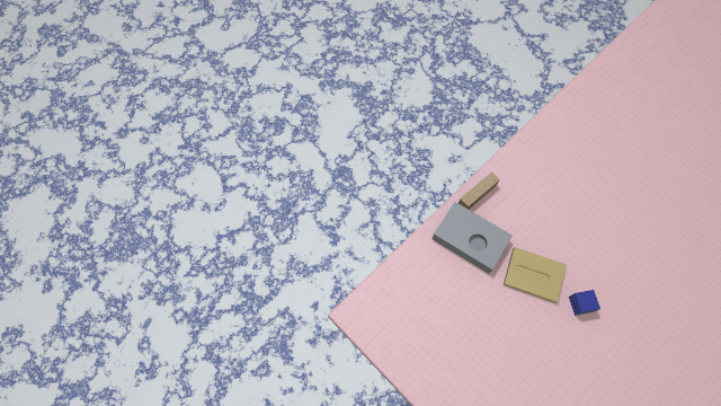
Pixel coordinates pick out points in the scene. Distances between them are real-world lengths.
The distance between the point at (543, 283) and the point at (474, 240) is 13 centimeters.
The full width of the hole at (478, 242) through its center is 3 centimeters.
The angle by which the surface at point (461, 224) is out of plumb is 90°.
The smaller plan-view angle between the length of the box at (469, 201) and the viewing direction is 51°.
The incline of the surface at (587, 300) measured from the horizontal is 0°.
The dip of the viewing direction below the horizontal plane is 68°.
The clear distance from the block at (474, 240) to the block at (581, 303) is 12 centimeters.
